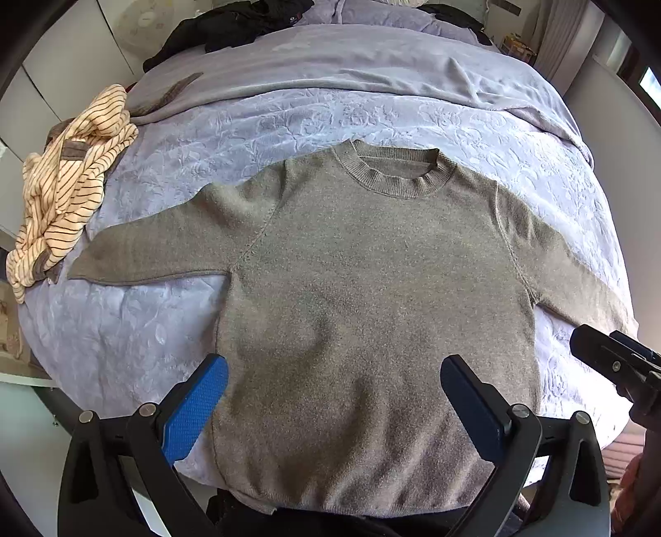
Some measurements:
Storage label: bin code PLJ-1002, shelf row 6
What's the distance from my viewpoint to point (334,241), in inches? Use a full sentence. The distance from the camera to point (334,241) is 12.3 in.
Give the depth of the lilac embossed cover seen at (372,119) relative to the camera. (in inches) Use a full sentence. From the viewpoint of this photo, the lilac embossed cover seen at (372,119) is 14.1 in away.
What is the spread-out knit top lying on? It is lying on a bed with a pale lilac cover.
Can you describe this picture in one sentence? A grey-brown knit sweater is spread out on a bed with a pale lilac cover, with a striped garment at the left edge of the bed and black gripper jaws in the foreground.
What depth does the camera see point (331,232) at, in inches? Use a full sentence. From where the picture was taken, point (331,232) is about 12.5 in away.
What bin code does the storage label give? The bin code is PLJ-1002.
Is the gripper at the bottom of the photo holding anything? No, its jaws are open and don't appear to be holding anything.
Estimate the camera's range to the grey-brown knit sweater seen at (372,288). (in inches) Use a full sentence. The z-distance from the camera to the grey-brown knit sweater seen at (372,288) is 11.5 in.
